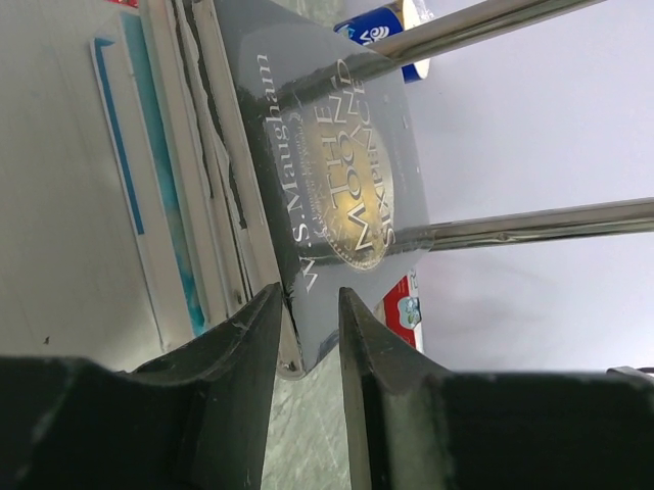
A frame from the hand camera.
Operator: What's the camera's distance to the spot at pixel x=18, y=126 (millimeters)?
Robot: about 151mm
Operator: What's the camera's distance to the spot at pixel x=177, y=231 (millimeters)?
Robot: about 181mm
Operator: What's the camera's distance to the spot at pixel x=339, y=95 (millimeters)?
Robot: about 230mm
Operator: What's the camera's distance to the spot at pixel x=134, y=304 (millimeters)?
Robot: about 186mm
